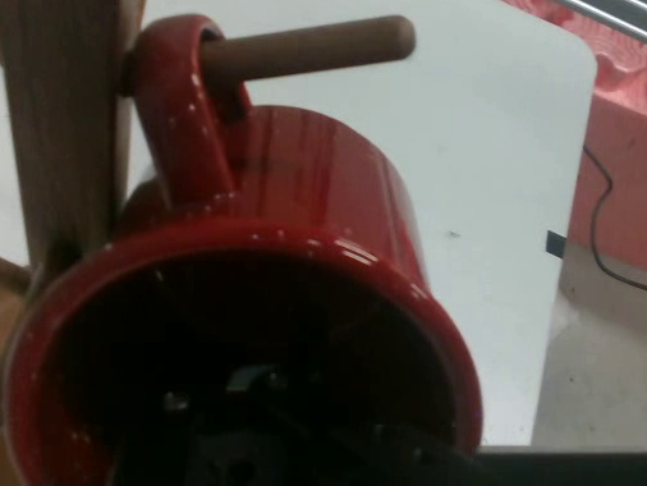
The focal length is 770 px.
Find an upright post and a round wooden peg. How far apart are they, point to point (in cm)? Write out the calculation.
Upright post: at (55, 64), depth ~ 15.1 cm
Round wooden peg: at (304, 49), depth ~ 15.4 cm
Difference in the image plane ~ 4.8 cm
Depth difference = 15.4 - 15.1 = 0.3 cm
Total distance = sqrt(difference in the image plane**2 + depth difference**2) = sqrt(4.8**2 + 0.3**2) = 4.8 cm
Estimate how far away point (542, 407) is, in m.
1.040
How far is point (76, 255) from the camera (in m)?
0.208
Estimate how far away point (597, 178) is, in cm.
107.9
